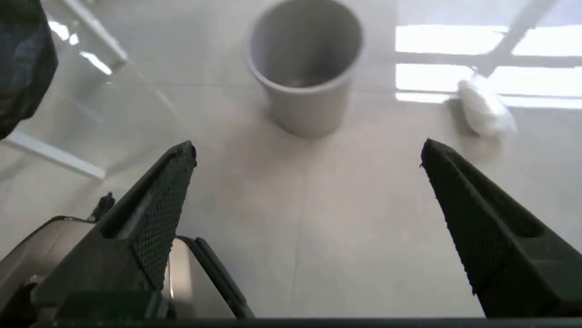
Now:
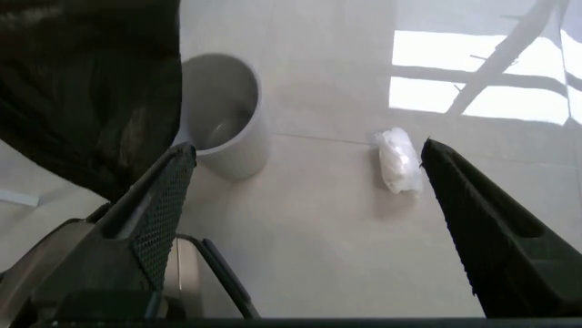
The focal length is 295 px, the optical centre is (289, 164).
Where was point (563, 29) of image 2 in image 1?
out of view
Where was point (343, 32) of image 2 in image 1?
out of view
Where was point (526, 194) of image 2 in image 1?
out of view
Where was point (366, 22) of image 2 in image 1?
out of view
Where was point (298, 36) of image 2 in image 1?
out of view
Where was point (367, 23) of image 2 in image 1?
out of view
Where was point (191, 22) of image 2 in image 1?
out of view
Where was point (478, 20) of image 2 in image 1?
out of view
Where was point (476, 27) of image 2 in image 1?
out of view
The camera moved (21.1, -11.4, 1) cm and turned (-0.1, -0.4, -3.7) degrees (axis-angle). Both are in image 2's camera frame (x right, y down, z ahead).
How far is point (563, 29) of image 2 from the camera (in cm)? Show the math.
In image 1: out of view, so can't triangulate
Depth by eye ≈ 75.9 cm
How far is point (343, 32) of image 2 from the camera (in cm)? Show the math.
In image 1: out of view, so can't triangulate
Depth by eye ≈ 76.9 cm
